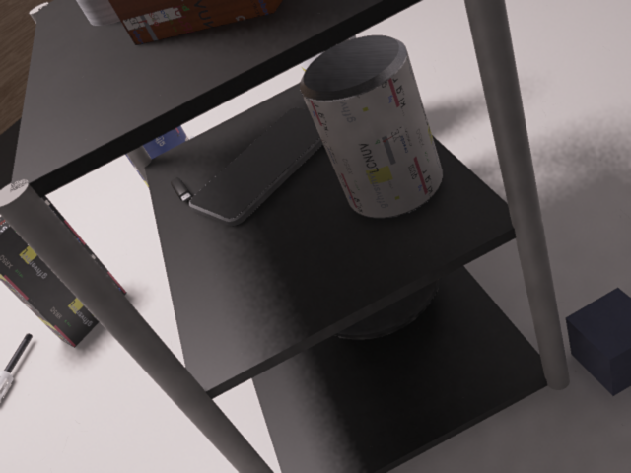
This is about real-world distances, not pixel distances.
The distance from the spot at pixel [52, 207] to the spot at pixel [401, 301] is 415 millimetres.
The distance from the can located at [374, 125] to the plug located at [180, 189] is 241 millimetres.
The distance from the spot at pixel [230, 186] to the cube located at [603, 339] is 326 millimetres.
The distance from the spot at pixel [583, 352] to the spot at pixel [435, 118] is 438 millimetres.
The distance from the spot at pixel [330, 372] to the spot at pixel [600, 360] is 239 millimetres.
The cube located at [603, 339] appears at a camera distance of 472 millimetres.
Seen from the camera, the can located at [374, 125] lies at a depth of 394 millimetres.
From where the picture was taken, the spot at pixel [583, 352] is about 501 millimetres away.
